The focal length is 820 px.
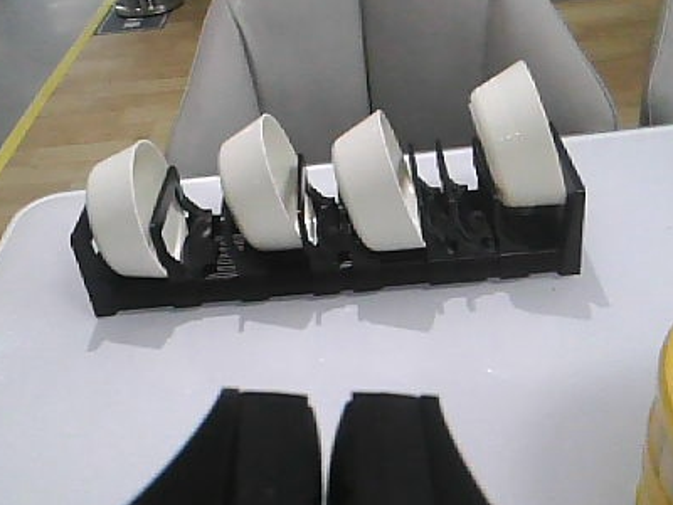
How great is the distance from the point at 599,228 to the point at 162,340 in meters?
0.381

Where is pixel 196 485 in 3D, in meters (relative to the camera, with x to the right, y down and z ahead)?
(-0.015, 0.025, 0.088)

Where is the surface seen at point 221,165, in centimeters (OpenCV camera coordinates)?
(-9.1, -6.9, 65.4)

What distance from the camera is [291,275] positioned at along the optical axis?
2.178 feet

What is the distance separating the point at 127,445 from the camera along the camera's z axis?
564 millimetres

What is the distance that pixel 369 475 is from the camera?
0.093 metres

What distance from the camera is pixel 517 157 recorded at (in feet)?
2.012

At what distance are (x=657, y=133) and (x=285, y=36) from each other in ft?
1.344

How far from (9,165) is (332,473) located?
9.185ft

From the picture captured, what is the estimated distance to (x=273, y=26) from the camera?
927 millimetres

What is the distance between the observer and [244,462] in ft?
0.310

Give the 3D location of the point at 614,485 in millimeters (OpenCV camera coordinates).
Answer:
(167, 140, 497)

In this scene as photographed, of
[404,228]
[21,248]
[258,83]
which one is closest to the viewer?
[404,228]

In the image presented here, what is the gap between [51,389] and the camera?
0.618 metres

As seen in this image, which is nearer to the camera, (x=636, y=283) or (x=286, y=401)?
(x=286, y=401)

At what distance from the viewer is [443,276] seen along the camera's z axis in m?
0.666

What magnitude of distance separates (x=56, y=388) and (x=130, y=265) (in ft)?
0.360

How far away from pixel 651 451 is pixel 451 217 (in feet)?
1.053

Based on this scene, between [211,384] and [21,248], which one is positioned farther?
[21,248]

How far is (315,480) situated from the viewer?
92 mm

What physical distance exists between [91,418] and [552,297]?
1.177 ft

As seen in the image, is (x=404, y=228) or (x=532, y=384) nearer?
(x=532, y=384)

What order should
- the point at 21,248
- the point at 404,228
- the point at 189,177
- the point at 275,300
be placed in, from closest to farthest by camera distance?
the point at 404,228, the point at 275,300, the point at 21,248, the point at 189,177
